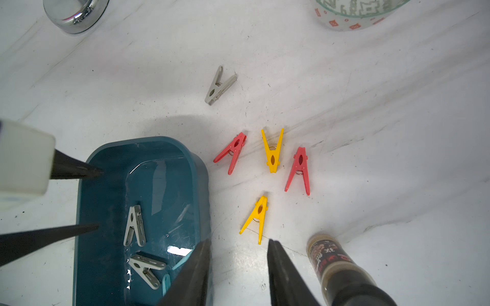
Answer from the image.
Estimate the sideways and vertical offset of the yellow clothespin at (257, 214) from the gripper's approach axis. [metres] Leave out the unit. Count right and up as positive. (0.021, -0.074)
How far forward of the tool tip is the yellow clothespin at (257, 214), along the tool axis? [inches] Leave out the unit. 4.0
